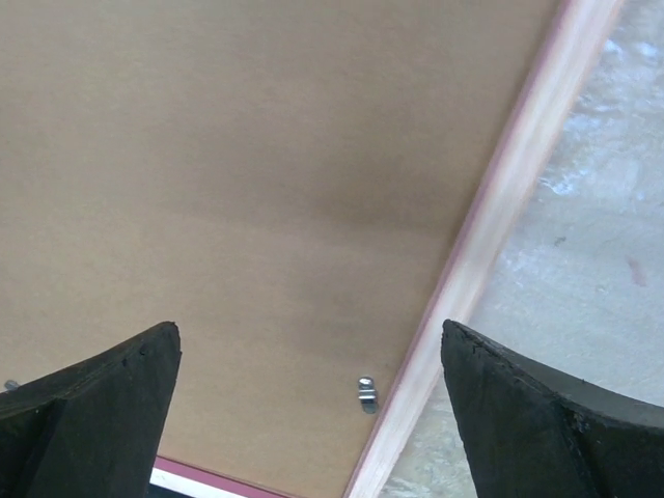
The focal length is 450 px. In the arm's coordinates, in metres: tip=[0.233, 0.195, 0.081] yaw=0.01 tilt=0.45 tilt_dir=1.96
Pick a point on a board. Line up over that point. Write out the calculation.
Board: pixel (151, 161)
Where the gripper would land: (335, 255)
Error right in the picture ≈ -0.085 m
Error up in the picture ≈ 0.042 m
Picture right, in the arm's axes = (cos(yaw), sin(yaw)) = (cos(0.01), sin(0.01)) = (1.000, 0.010)
Picture up, in the arm's axes = (-sin(yaw), cos(yaw)) = (-0.010, 1.000)
Move = error right × picture right + error up × picture up = -0.085 × (1.000, 0.010) + 0.042 × (-0.010, 1.000) = (-0.085, 0.041) m
Goal = tip + move = (0.233, 0.195) + (-0.085, 0.041) = (0.148, 0.236) m
Distance to move = √((-0.085)² + 0.041²) = 0.094 m
Lined up before the move (within 0.02 m)? 0.094 ≥ 0.02, so no
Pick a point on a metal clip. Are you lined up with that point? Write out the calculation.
Metal clip: pixel (365, 383)
Where the gripper would land: (335, 255)
Error right in the picture ≈ 0.018 m
Error up in the picture ≈ -0.072 m
Picture right, in the arm's axes = (cos(yaw), sin(yaw)) = (cos(0.01), sin(0.01)) = (1.000, 0.010)
Picture up, in the arm's axes = (-sin(yaw), cos(yaw)) = (-0.010, 1.000)
Move = error right × picture right + error up × picture up = 0.018 × (1.000, 0.010) + (-0.072) × (-0.010, 1.000) = (0.019, -0.072) m
Goal = tip + move = (0.233, 0.195) + (0.019, -0.072) = (0.252, 0.123) m
Distance to move = √(0.019² + (-0.072)²) = 0.074 m
Lined up (within 0.02 m)? 0.074 ≥ 0.02, so no
